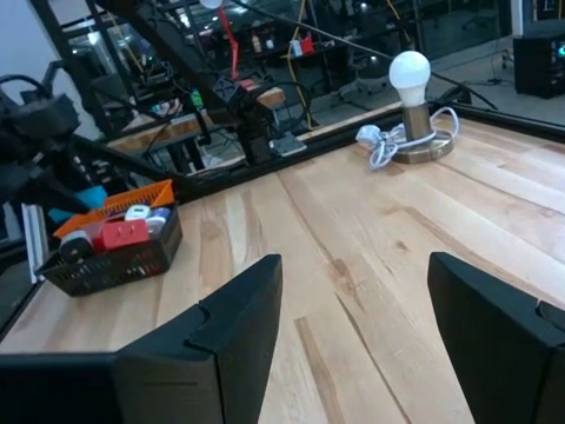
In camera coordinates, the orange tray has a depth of 61.9 cm.
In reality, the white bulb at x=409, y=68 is 5.8 cm wide.
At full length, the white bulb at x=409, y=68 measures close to 8.2 cm.
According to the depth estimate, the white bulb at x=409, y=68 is 57.3 cm from the camera.
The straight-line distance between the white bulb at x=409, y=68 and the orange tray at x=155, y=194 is 44.2 cm.
